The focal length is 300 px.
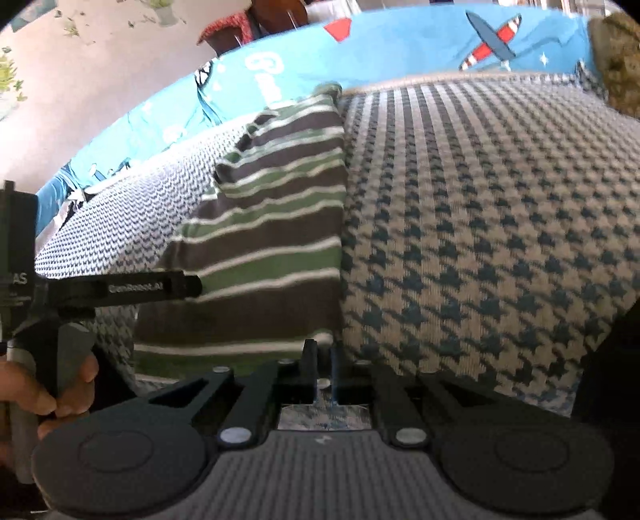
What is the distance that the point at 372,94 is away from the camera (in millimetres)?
458

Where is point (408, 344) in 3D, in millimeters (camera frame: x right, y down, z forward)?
(49, 38, 164)

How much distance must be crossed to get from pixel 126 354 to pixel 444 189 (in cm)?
33.4

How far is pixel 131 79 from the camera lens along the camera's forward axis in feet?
3.897

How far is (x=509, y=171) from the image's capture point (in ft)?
0.714

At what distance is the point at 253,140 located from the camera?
40.4cm

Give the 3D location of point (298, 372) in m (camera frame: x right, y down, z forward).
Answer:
(-0.008, 0.031, 0.096)

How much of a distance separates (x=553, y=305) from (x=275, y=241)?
210 millimetres

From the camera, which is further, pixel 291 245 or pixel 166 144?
pixel 166 144

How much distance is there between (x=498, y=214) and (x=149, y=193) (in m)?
0.584

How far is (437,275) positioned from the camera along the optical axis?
0.179 metres

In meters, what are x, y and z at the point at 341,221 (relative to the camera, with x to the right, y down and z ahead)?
(0.016, -0.046, 0.236)

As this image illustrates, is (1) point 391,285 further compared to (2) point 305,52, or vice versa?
(2) point 305,52

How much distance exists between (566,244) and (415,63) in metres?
0.489

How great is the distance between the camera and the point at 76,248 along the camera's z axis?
504mm

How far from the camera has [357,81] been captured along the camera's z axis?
0.495m

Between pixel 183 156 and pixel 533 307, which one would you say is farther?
pixel 183 156

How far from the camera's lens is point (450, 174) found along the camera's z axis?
24.0cm

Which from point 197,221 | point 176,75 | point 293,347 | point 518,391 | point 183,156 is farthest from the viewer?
point 176,75

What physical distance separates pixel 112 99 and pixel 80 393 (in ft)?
5.824

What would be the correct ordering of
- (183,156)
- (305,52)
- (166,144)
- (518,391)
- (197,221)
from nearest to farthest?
(518,391) → (197,221) → (305,52) → (183,156) → (166,144)

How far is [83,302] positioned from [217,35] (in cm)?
198.5

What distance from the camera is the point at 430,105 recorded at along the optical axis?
360 mm
